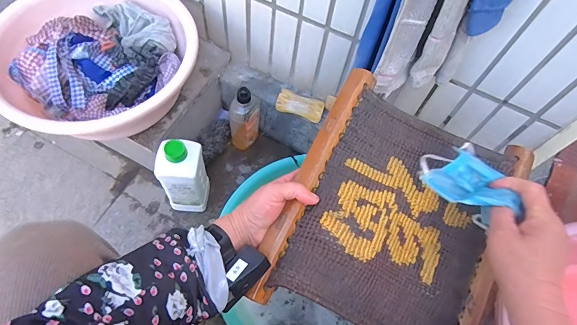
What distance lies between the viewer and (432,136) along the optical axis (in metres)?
0.50

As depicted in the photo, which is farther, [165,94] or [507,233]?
[165,94]

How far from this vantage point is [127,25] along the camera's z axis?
2.426 feet

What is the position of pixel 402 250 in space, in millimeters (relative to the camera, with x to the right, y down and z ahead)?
(141, 109, 446)

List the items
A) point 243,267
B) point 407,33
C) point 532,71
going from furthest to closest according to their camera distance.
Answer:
1. point 532,71
2. point 407,33
3. point 243,267

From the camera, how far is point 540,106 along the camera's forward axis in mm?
611

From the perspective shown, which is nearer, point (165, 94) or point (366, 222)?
point (366, 222)

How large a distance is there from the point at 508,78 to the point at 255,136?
0.56 metres

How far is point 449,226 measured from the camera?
1.516 ft

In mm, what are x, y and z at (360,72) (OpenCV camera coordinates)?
(101, -126, 503)

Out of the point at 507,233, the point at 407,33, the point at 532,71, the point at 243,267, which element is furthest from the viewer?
the point at 532,71

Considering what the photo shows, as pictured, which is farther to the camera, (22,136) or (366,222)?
(22,136)

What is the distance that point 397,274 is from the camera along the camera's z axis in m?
0.44

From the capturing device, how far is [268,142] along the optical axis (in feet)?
3.14

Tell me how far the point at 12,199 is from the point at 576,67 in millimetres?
1117

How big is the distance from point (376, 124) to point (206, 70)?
0.47m

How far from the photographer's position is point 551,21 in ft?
1.65

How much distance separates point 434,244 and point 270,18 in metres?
0.53

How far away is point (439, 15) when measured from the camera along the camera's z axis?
0.46 m

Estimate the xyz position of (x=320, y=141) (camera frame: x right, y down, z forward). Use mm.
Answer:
(42, -28, 481)

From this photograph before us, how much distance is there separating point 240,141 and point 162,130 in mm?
225

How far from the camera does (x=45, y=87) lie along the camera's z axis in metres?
0.66
